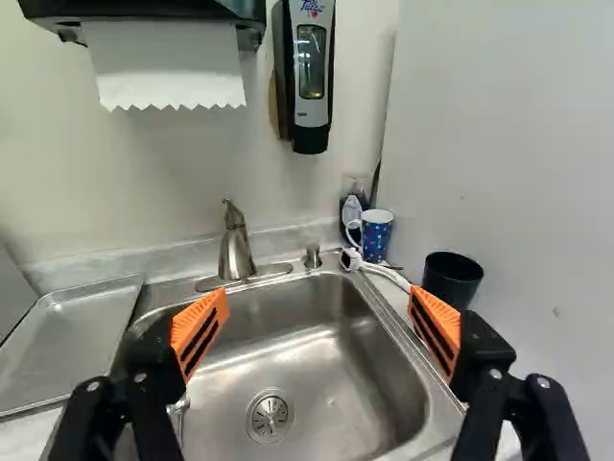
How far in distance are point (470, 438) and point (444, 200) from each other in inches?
18.26

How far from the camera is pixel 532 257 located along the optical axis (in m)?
0.332

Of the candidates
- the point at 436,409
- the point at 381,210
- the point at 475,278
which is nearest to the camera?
the point at 436,409

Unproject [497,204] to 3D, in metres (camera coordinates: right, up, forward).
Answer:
(0.294, 0.057, 0.369)

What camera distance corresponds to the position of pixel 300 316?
2.217 ft

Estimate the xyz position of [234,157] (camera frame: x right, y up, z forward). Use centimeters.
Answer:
(-20.9, 21.1, 58.5)

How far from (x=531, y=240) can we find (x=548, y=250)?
24 mm

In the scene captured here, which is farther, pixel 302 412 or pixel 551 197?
pixel 302 412

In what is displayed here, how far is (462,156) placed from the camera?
1.355 ft

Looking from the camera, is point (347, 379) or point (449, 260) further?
point (347, 379)

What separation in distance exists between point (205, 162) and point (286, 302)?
0.422 metres

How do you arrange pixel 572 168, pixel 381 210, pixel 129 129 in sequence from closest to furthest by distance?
pixel 572 168 → pixel 129 129 → pixel 381 210

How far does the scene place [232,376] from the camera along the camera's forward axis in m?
0.604

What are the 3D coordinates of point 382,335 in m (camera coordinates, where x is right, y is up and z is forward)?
(0.146, -0.212, 0.504)

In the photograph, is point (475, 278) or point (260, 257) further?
point (260, 257)

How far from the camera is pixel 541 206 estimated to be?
0.314 m

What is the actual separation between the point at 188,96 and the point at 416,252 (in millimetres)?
559

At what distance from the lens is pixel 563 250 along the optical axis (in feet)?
0.973

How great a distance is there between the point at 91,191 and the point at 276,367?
0.623 m

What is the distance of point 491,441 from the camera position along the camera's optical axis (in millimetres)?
79

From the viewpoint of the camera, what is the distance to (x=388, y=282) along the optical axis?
0.609 meters

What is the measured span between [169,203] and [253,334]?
418 mm

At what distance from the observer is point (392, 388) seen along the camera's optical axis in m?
0.488
